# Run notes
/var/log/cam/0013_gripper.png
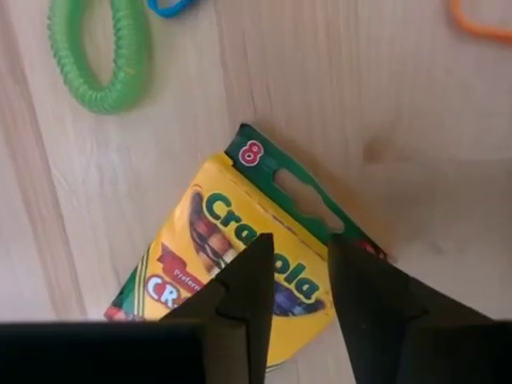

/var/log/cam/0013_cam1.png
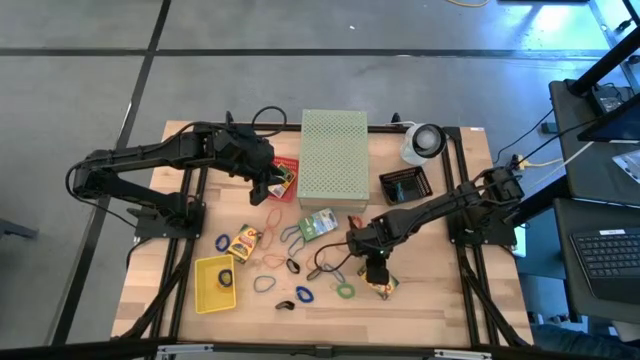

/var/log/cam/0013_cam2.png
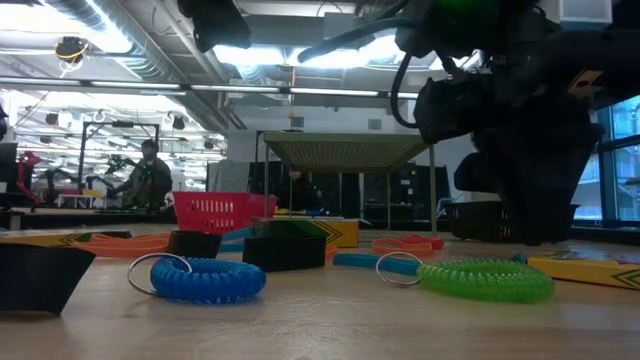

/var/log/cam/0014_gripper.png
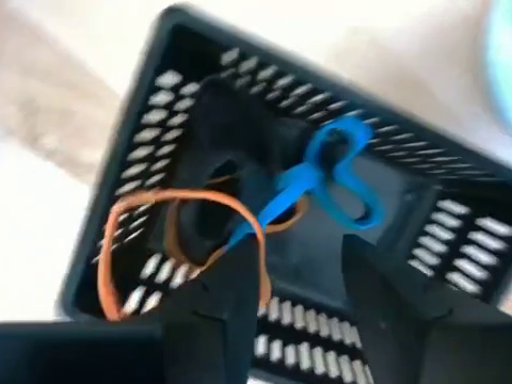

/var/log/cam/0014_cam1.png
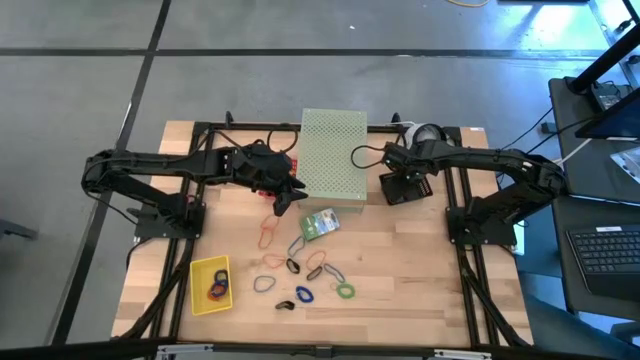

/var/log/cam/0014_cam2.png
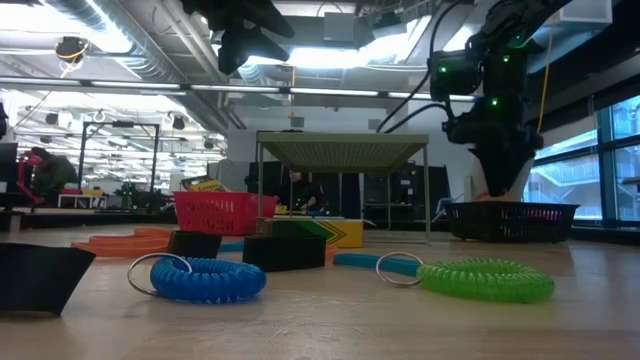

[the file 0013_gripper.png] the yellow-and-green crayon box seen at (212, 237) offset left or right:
3.2 cm left.
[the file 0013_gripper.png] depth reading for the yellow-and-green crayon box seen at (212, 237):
12.4 cm.
